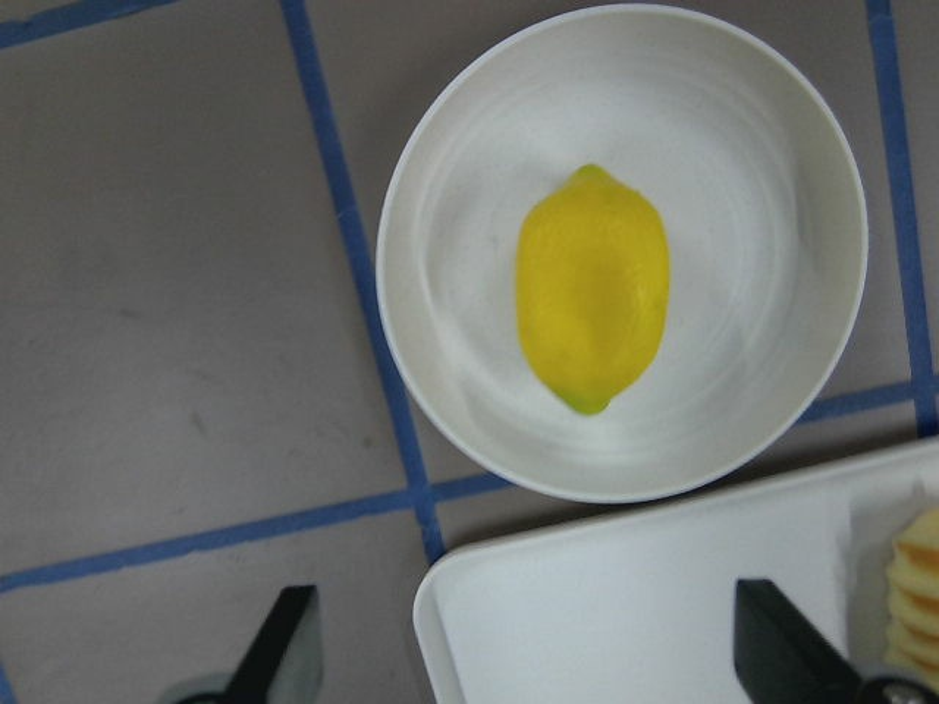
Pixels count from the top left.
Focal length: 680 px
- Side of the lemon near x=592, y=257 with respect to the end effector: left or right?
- Right
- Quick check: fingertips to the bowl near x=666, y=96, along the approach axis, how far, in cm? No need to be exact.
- 14 centimeters
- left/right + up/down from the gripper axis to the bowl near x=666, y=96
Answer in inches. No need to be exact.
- Right 3 inches and up 6 inches
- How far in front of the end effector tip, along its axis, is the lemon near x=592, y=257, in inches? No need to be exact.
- 3 inches
